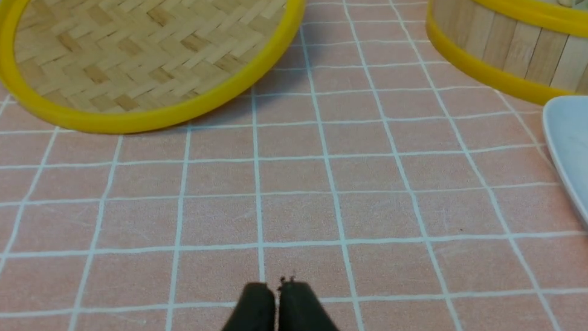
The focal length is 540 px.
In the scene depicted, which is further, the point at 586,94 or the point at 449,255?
the point at 586,94

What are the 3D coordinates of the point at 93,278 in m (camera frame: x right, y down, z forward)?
(-0.108, 0.061, 0.287)

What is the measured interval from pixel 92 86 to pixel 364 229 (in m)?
0.239

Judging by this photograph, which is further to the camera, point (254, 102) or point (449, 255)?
point (254, 102)

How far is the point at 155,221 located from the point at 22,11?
0.250m

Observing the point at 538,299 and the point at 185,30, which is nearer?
the point at 538,299

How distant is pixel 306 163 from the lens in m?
0.366

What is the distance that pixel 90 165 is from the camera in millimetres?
359

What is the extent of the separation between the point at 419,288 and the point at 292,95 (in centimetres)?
19.5

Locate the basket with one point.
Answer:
(529, 46)

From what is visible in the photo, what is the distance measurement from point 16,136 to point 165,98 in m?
0.108

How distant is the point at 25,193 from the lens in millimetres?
335

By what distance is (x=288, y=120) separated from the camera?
403 mm

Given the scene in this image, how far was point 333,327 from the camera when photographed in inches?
3.71

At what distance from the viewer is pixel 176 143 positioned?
378 mm

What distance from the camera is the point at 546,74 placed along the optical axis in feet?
1.360

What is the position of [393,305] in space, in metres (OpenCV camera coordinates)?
(0.051, 0.072, 0.282)

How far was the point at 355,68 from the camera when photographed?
0.464 meters
